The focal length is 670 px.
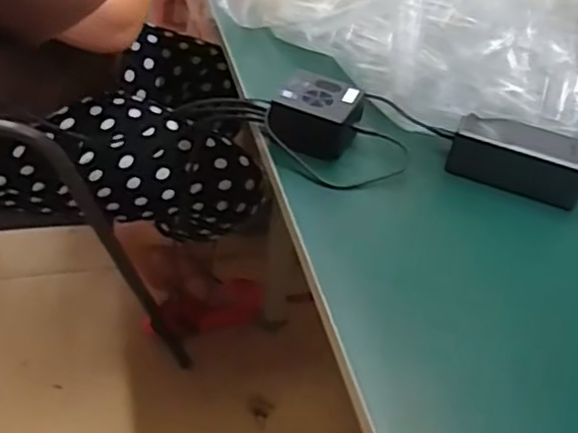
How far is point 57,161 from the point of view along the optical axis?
38.52 inches

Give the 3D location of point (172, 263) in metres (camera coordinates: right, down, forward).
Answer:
(-0.227, 0.091, 1.311)

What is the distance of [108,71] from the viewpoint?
108.4 centimetres

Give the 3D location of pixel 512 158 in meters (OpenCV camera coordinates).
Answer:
(0.218, -0.056, 0.655)

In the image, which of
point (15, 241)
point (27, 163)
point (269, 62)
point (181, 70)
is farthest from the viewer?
point (15, 241)

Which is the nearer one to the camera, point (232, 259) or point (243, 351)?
point (243, 351)

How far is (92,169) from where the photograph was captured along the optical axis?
1009 mm

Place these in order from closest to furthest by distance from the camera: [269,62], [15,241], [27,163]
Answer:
1. [269,62]
2. [27,163]
3. [15,241]

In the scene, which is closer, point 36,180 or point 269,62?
point 269,62

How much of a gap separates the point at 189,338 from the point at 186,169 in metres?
0.444

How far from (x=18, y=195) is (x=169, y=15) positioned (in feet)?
3.688

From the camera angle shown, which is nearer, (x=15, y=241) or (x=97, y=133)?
(x=97, y=133)

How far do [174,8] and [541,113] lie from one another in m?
1.538

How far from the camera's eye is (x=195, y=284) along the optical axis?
4.334 ft

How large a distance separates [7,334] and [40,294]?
11.8 centimetres

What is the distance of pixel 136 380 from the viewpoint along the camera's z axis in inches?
53.02

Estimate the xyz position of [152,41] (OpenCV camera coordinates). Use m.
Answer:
(-0.254, -0.325, 1.248)

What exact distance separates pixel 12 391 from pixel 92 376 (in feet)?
0.489

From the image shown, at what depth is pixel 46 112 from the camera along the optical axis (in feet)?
3.182

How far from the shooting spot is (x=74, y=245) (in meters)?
1.548

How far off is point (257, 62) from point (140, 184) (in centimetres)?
29.7

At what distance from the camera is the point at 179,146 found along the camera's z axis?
1027mm

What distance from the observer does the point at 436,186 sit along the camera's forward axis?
68.7 centimetres
